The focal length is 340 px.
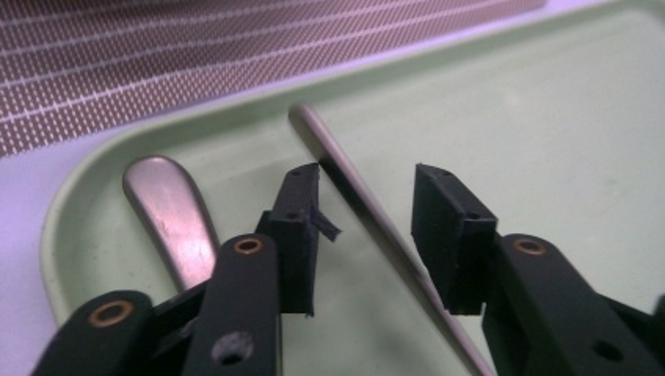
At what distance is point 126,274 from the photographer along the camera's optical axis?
0.304ft

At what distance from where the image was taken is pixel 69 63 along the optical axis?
0.115 m

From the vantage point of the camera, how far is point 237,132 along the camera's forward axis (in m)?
0.117

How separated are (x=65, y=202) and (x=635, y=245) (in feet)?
0.698

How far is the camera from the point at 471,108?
0.505 ft

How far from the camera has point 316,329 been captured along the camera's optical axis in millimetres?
100

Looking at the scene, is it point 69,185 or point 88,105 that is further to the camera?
point 88,105

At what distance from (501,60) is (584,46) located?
7.1 cm

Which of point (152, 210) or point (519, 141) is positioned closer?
point (152, 210)

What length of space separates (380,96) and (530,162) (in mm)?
74

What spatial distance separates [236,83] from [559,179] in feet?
0.476

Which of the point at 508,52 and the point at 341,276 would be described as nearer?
the point at 341,276

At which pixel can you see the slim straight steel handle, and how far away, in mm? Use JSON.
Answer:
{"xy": [353, 188], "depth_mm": 120}

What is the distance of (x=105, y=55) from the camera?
0.119m

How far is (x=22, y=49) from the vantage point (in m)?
0.112

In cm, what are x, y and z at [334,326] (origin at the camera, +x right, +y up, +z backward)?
(0.1, -4.2, -10.2)

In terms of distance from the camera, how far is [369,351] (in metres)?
0.102

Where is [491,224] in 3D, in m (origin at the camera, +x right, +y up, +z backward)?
(0.034, -0.008, -0.073)
